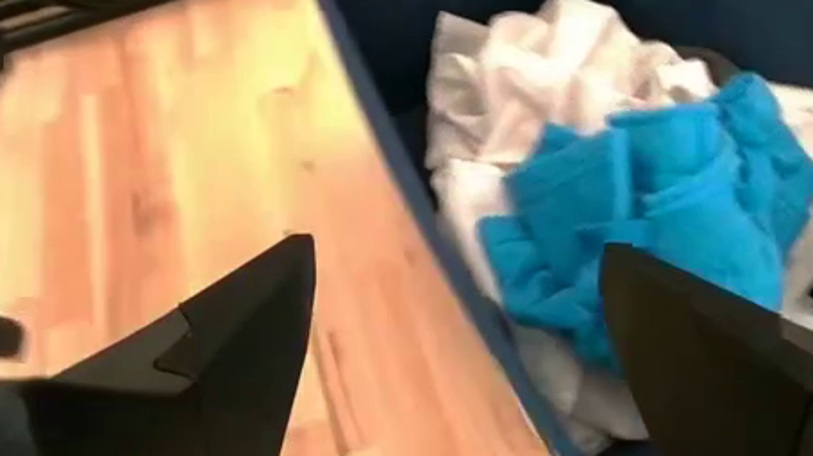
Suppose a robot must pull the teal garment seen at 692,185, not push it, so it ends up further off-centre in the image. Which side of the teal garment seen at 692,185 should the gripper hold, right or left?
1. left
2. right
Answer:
2
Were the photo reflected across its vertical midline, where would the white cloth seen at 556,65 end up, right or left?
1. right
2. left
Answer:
2
